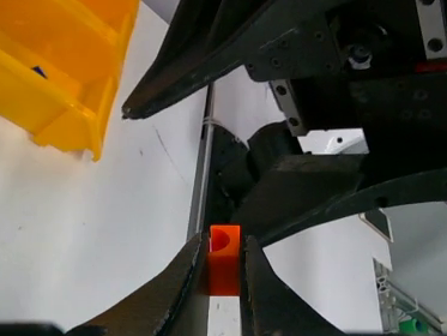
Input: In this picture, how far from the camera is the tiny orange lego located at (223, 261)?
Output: 5.4 inches
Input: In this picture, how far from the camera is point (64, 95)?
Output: 17.0 inches
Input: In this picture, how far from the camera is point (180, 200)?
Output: 24.0 inches
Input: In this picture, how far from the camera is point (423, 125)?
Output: 8.1 inches
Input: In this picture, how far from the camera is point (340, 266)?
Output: 34.5 inches
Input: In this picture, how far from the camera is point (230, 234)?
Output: 5.7 inches
